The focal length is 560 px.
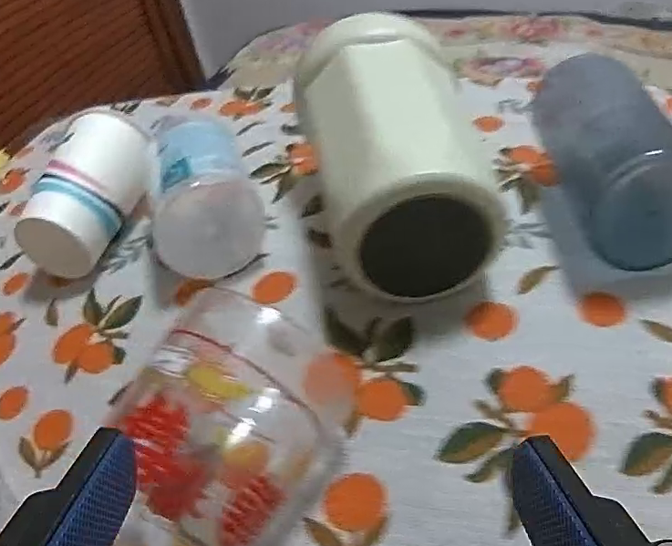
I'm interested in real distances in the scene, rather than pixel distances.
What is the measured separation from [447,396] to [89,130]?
24.5 centimetres

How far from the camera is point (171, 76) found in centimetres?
130.9

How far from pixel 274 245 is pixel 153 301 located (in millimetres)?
68

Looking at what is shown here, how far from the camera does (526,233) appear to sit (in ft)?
0.846

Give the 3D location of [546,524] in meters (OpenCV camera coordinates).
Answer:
(0.041, 0.048, 0.095)

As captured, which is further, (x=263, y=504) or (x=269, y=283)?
(x=269, y=283)

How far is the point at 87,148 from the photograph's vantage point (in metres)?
0.291

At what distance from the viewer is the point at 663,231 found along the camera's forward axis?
207 millimetres

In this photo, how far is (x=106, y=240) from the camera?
0.291 meters

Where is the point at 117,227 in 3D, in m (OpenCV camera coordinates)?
(-0.125, -0.027, 0.304)

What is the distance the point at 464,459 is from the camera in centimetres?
17.9

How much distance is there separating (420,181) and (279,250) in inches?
4.27

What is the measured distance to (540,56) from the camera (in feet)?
3.450

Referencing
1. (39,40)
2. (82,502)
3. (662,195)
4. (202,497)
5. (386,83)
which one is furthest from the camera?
(39,40)

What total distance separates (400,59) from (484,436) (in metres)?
0.166

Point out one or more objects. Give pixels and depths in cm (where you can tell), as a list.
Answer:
- white striped paper cup [82,206]: 27.5 cm
- blue tumbler [622,165]: 20.0 cm
- clear blue-print cup [205,201]
- cream tumbler [398,165]: 19.7 cm
- clear glass cup [219,466]

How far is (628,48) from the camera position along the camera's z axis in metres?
1.030

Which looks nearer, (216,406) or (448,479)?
(216,406)
